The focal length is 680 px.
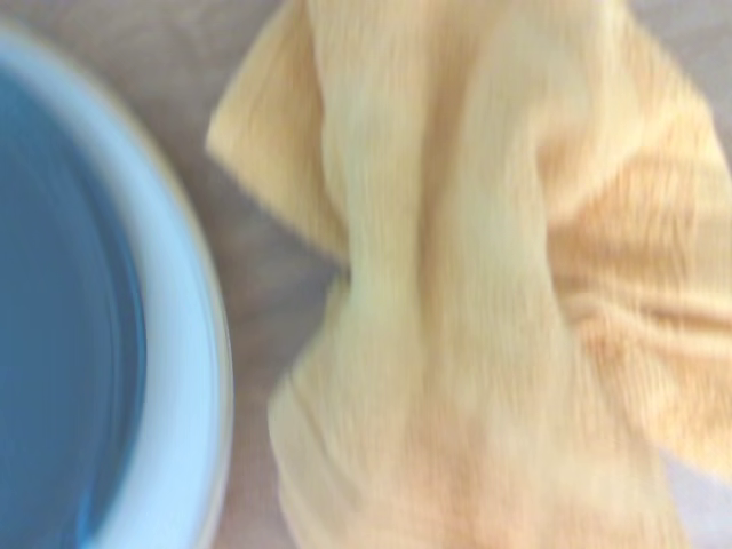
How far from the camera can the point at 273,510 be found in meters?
0.241

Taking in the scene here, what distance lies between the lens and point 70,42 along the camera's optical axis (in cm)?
25.9

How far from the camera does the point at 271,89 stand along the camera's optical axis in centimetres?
22.8

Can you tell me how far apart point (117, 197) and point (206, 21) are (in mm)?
77

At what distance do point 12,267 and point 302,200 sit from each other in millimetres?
106

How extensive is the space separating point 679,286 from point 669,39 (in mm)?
98

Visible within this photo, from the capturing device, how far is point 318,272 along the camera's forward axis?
248 millimetres

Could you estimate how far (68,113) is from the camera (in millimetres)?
239

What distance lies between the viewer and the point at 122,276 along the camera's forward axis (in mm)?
239

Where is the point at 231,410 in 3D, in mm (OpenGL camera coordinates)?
(-49, -45, -233)

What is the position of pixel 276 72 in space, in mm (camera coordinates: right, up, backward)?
(-33, 68, -228)

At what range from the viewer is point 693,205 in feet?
0.709

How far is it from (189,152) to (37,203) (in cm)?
5.5

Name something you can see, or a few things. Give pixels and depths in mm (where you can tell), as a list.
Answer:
- cloth [480, 297]
- blue plate [57, 321]: 242 mm

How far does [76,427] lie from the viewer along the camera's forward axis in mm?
239
